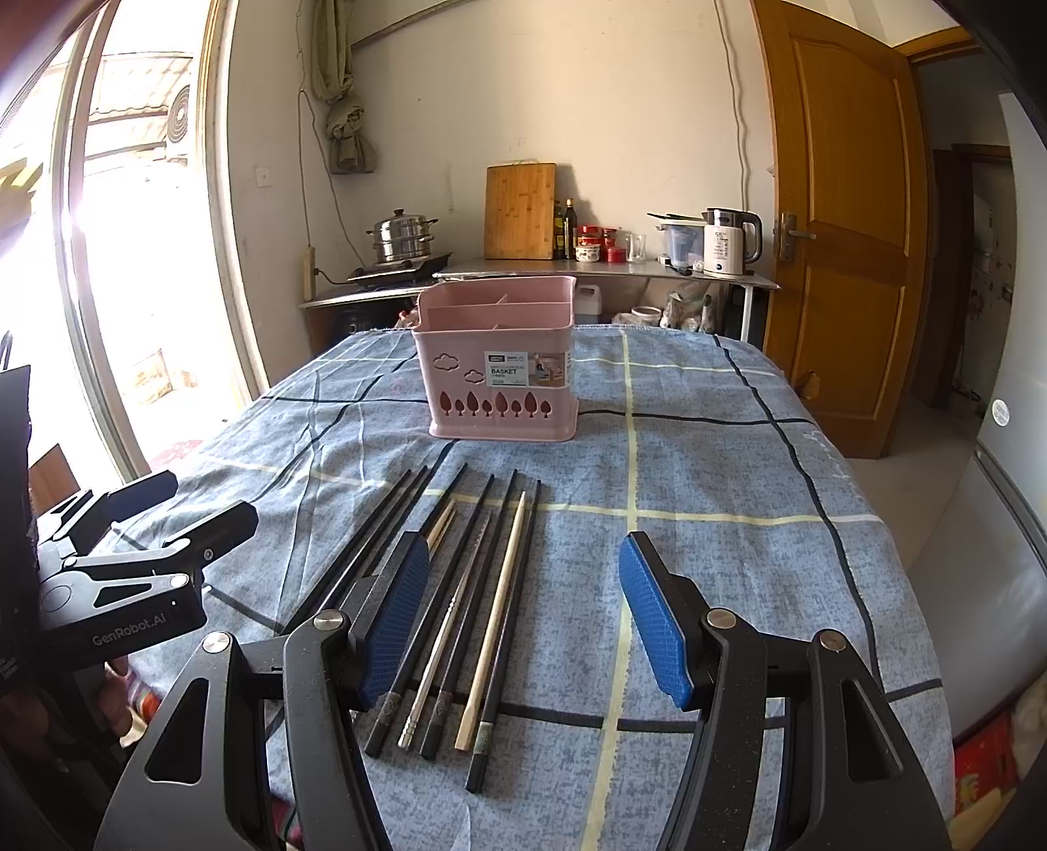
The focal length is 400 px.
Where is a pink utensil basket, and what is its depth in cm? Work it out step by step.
Location: (496, 344)
Edge pixels: (420, 361), (570, 358)
Span in the image = √((570 - 420)² + (361 - 358)²) = 150 px
True span ≈ 13.9 cm
Distance = focal length · true span / span in the image = 400 · 13.9 / 150 = 37.1 cm
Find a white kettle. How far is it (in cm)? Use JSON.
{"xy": [725, 252], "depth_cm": 108.0}
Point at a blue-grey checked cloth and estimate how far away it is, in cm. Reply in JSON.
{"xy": [695, 447], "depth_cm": 33.9}
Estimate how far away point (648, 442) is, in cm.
35.2
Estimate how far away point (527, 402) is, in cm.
37.3
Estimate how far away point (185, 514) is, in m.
0.297
